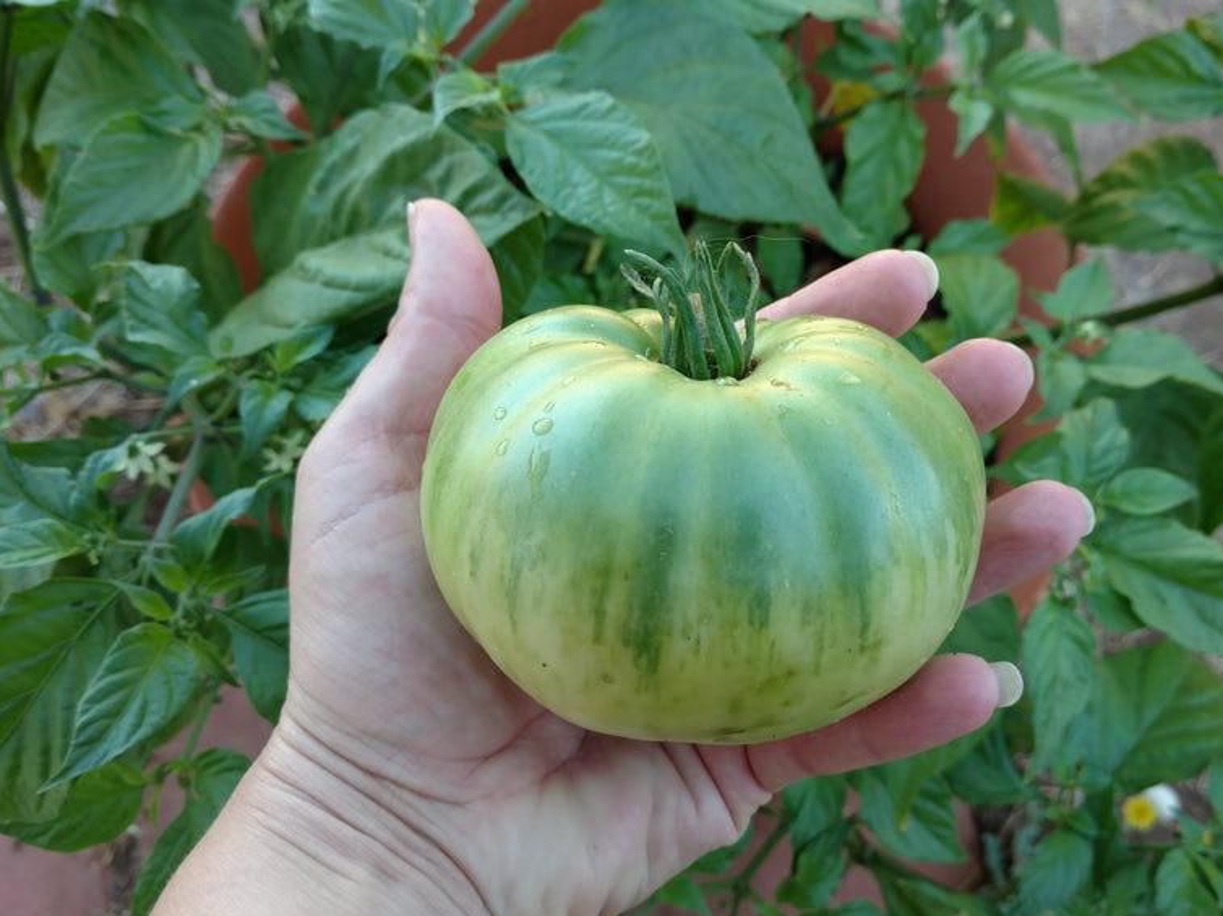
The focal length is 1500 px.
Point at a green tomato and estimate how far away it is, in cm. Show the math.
Location: (701, 522)
Opposite edges: (422, 503), (975, 542)
Apparent size = sqrt((975 - 422)^2 + (542 - 503)^2) = 554 px
True size: about 10.3 cm
Distance from the camera = focal length * true size / apparent size = 1500 * 10.3 / 554 = 27.9 cm
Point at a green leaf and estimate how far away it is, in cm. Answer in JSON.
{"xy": [7, 710], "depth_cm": 34.8}
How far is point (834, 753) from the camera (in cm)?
38.1
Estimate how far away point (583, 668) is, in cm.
28.0
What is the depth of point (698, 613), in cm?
27.2
